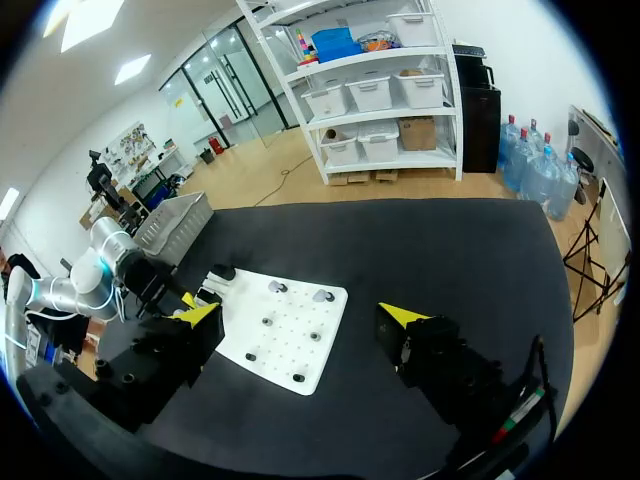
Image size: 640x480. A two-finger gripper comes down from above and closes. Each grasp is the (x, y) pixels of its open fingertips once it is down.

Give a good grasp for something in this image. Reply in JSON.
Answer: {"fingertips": [[274, 299], [283, 279]]}

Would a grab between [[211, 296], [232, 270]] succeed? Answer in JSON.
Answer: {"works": false, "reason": "finger_hits_object"}

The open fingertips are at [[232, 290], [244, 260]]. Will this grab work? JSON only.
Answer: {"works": false, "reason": "slips"}

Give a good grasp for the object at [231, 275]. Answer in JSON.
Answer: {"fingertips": [[218, 288], [230, 260]]}

